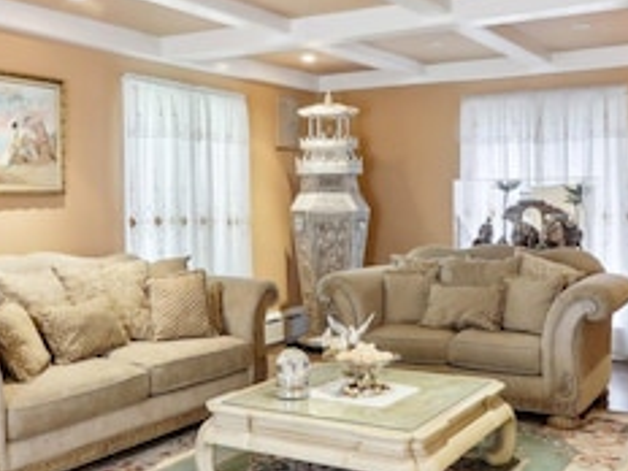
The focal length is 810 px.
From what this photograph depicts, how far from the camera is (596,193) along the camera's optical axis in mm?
6287

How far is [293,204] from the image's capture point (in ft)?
22.2

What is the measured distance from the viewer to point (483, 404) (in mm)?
3619

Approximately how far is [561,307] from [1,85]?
3416mm

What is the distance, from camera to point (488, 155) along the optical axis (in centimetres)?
670

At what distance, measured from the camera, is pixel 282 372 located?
11.7ft

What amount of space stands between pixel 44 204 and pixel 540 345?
3.03 m

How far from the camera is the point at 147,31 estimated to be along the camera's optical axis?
5.48 metres

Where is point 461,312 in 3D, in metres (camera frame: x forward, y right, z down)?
(4.91, 0.89, 0.46)

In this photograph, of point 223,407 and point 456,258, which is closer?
point 223,407

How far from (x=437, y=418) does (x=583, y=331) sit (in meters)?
1.58

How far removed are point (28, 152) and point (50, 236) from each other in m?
0.53

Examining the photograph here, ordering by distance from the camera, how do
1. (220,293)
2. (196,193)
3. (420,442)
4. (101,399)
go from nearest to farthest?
(420,442) → (101,399) → (220,293) → (196,193)

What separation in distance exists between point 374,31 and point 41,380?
2773 mm

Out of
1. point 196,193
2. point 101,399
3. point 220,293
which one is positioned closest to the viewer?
point 101,399

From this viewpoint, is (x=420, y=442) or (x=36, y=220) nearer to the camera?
(x=420, y=442)

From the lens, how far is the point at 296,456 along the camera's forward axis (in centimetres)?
320

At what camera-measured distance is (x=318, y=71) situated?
7.27m

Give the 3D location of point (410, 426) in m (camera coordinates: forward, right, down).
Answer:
(3.07, 0.36, 0.71)

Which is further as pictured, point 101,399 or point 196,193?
point 196,193

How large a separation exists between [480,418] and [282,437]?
2.92ft

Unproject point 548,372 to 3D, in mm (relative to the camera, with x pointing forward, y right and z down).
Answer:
(4394, 1258, 727)

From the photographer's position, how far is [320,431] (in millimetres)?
3181
